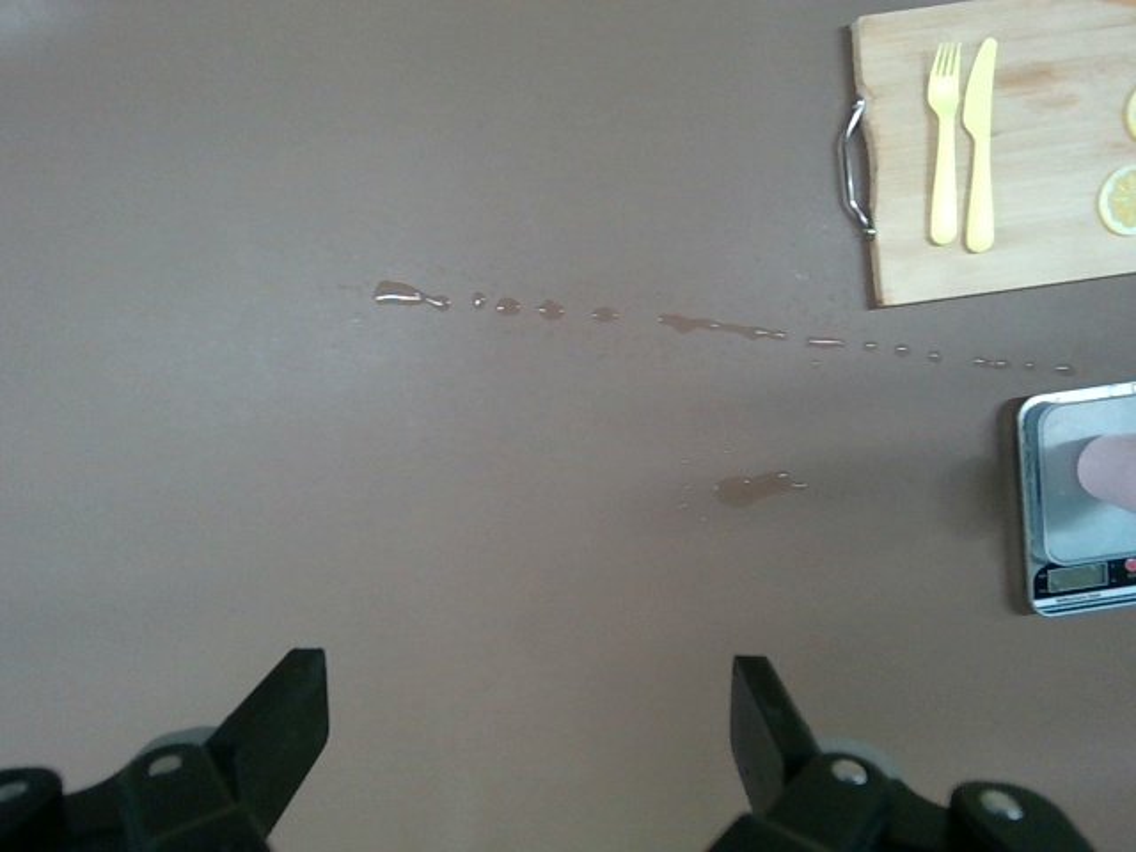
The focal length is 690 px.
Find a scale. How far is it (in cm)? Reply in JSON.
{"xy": [1078, 545], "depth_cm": 59.6}
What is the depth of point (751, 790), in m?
0.13
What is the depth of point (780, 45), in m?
0.57
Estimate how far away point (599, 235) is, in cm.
58.5
